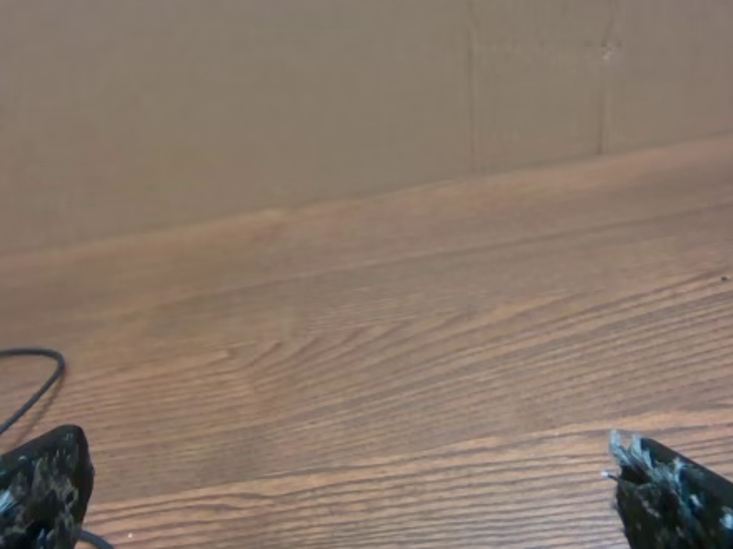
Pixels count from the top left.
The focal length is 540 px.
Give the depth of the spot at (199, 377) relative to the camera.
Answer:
38.4 cm
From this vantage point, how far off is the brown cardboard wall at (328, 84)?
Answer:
56.3 cm
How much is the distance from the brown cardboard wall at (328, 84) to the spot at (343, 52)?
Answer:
3.5 cm
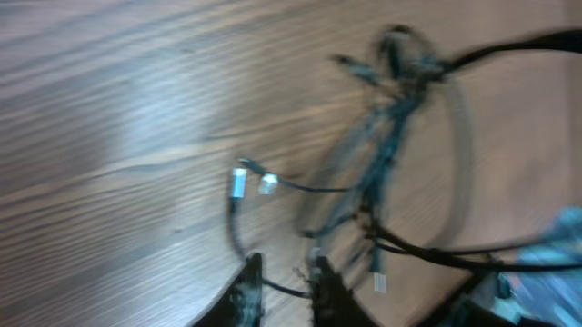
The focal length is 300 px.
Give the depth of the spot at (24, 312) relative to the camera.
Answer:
21.1 cm
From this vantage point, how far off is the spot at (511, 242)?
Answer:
60.1 cm
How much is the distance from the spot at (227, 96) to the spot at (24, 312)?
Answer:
22.4 cm
